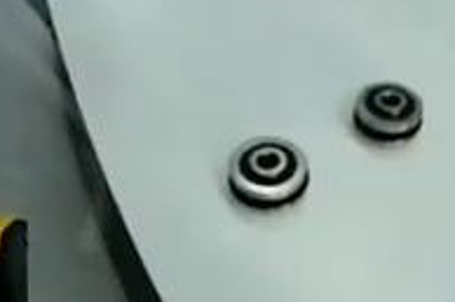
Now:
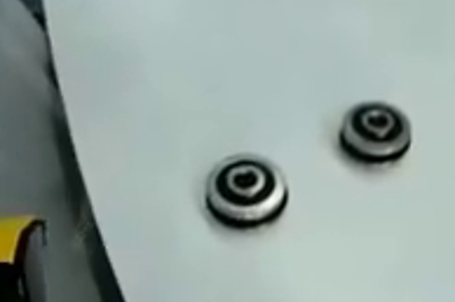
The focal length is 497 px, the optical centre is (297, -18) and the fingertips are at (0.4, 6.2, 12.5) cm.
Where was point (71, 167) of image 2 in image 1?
[86, 157]
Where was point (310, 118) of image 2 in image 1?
[322, 100]
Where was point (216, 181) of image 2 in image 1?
[239, 163]
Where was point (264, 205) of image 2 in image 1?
[287, 185]
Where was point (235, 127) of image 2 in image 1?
[249, 112]
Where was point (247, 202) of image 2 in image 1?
[270, 182]
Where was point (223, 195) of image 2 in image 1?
[247, 176]
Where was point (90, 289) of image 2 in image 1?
[107, 279]
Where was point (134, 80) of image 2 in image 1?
[145, 71]
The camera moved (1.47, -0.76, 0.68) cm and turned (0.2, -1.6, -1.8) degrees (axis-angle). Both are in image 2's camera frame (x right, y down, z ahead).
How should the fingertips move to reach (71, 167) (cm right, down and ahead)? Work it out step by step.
Match in image 1: (86, 157)
Lens distortion: too large to triangulate
Depth ≈ 28.4 cm
Right of the camera ≈ -14.7 cm
Down from the camera ≈ 12.1 cm
Offset = (right, down, depth) − fingertips = (-14.7, 12.1, 28.4) − (0.4, 6.2, 12.5) = (-15.1, 5.9, 15.9) cm
Between the fingers? no
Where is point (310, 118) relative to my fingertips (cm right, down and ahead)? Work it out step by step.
Match in image 1: (322, 100)
Lens distortion: small
Without the rotation = (322, 100) rotated by (-0.2, 1.6, 1.8) degrees = (332, 103)
Disparity in x = 332 − 310 = 22 px
Pixels from centre = 332 − 297 = 35 px
Depth = (focal length × move right − pixels from centre × move ahead) / disparity = (497 × 1.47 − 35 × 0.68) / 22 = (730.59 − 23.8) / 22 = 706.79 / 22 = 32.1 cm
Right of the camera ≈ 0.9 cm
Down from the camera ≈ 9.0 cm
Offset = (right, down, depth) − fingertips = (0.9, 9.0, 32.1) − (0.4, 6.2, 12.5) = (0.5, 2.8, 19.6) cm
Between the fingers? no
